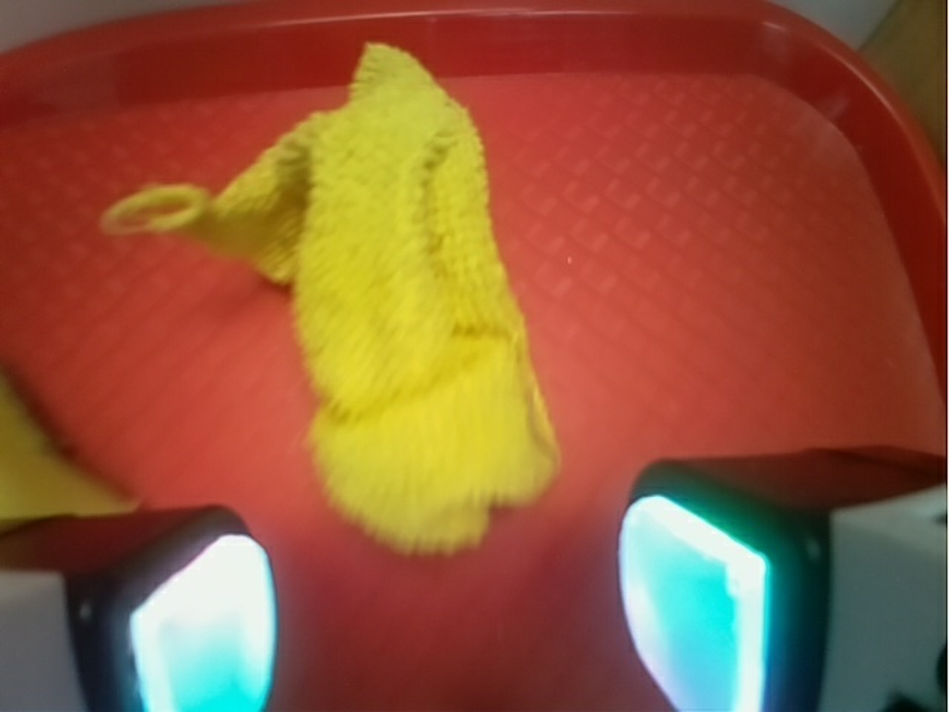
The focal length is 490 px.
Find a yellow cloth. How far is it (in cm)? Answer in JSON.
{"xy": [408, 319], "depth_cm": 7.4}
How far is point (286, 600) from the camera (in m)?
0.102
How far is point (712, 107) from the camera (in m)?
0.140
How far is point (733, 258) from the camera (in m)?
0.127
